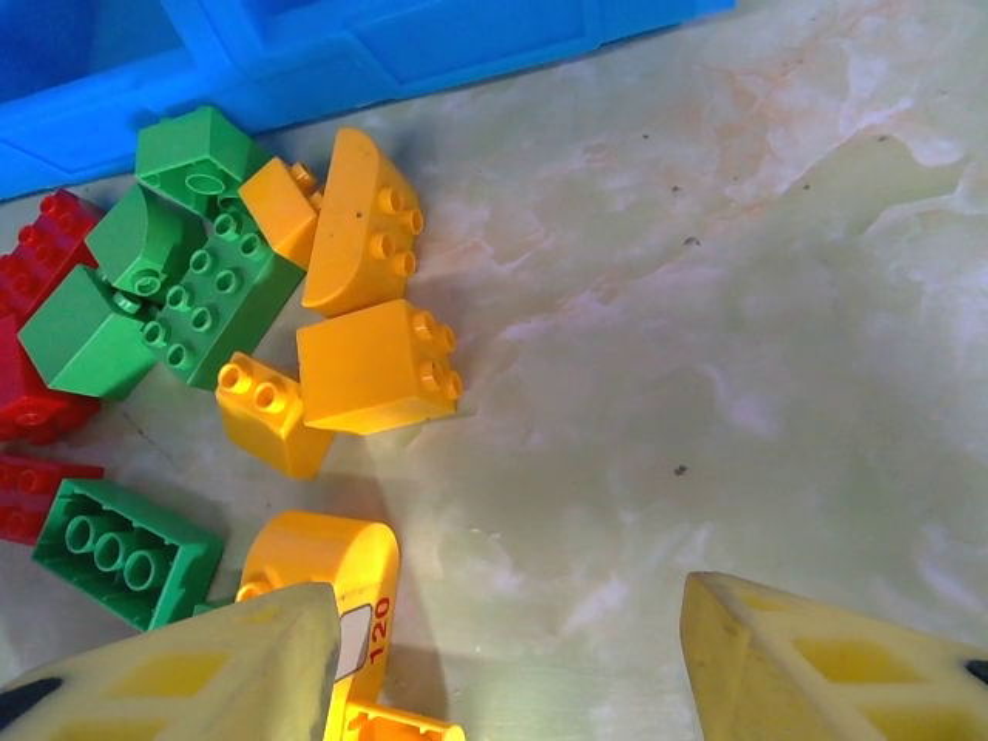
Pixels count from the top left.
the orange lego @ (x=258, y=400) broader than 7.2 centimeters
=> nope
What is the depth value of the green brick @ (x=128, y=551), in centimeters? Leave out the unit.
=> 20.8
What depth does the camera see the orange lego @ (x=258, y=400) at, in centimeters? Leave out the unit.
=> 18.9
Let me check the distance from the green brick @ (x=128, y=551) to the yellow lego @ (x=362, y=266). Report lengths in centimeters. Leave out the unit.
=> 13.0
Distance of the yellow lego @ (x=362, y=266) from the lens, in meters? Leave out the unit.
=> 0.191
